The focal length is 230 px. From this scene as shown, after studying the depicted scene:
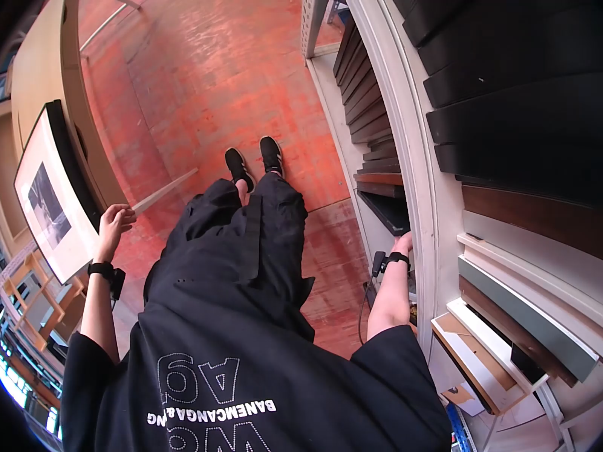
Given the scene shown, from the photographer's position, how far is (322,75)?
852 millimetres

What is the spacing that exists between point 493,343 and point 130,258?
1.946m

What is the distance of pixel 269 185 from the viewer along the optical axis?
68.2 cm

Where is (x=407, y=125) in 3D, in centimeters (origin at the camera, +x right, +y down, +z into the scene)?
(11.4, -10.9, 21.6)

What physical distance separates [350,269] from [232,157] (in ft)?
3.424

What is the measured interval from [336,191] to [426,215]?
1038 mm

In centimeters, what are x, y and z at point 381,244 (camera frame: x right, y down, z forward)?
(44.6, 10.5, 123.8)

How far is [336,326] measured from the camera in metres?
1.651

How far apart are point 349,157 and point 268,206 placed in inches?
23.68

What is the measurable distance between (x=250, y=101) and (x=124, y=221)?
35.86 inches

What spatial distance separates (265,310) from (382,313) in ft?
0.759

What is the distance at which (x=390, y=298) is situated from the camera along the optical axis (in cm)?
43.0

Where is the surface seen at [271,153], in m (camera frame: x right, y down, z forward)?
(-0.156, -0.363, 1.120)

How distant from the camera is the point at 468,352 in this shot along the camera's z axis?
9.48 inches

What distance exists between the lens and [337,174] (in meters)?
1.238

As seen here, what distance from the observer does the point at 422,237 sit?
28.6 centimetres

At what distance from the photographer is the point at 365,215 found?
1168 mm

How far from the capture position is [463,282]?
29.9cm
